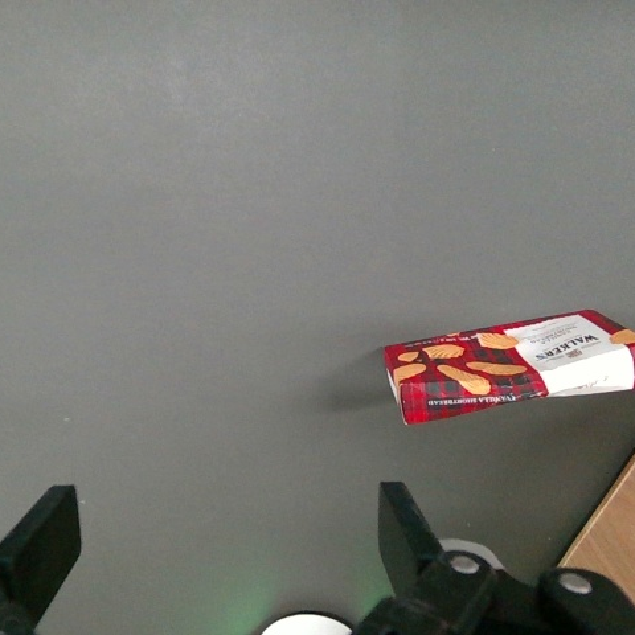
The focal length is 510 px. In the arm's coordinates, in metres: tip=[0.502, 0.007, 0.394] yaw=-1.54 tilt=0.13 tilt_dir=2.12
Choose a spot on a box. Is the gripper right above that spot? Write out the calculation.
Box: pixel (569, 353)
Where the gripper would land: (290, 289)
Error right in the picture ≈ 0.251 m
Error up in the picture ≈ -0.043 m
Picture right, in the arm's axes = (cos(yaw), sin(yaw)) = (cos(-1.54), sin(-1.54)) = (0.031, -1.000)
Picture up, in the arm's axes = (-sin(yaw), cos(yaw)) = (1.000, 0.031)
Move = error right × picture right + error up × picture up = 0.251 × (0.031, -1.000) + (-0.043) × (1.000, 0.031) = (-0.035, -0.252) m
New position = tip + move = (0.502, 0.007) + (-0.035, -0.252) = (0.467, -0.245) m
Length of the move = √((-0.035)² + (-0.252)²) = 0.254 m
Lined up (within 0.02 m)? 0.254 ≥ 0.02, so no
